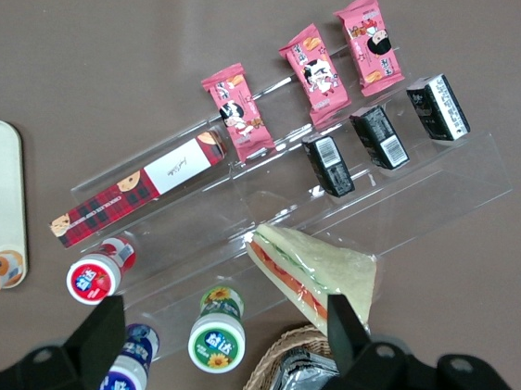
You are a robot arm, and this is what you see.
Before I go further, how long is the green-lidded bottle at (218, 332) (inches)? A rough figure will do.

4 inches

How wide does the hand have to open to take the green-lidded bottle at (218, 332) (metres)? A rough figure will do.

0.05 metres

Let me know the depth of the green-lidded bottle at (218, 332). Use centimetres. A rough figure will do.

34 centimetres

